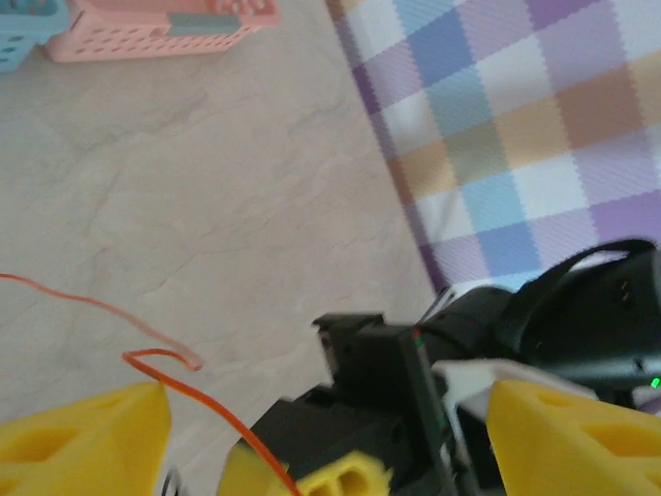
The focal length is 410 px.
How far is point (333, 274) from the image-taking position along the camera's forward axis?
1.702ft

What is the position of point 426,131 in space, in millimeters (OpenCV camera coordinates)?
(176, -204, 701)

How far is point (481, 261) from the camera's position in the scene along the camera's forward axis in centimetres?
72.7

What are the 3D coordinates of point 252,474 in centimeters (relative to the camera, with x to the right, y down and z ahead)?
(-2.4, 7.4, 13.3)

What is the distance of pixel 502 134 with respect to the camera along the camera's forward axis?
0.64 metres

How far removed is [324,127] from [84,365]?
41.7cm

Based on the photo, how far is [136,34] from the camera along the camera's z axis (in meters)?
0.32

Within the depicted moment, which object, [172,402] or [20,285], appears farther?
[172,402]

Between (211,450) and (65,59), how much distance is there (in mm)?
340

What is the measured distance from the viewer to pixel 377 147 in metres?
0.67

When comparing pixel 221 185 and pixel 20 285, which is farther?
pixel 221 185

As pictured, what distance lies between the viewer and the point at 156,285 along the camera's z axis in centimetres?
34.4

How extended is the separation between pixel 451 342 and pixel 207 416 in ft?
0.82

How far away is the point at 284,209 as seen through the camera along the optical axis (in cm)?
47.8

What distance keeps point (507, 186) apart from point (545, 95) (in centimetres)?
14.4

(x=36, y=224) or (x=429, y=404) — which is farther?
(x=36, y=224)

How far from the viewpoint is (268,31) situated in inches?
20.49
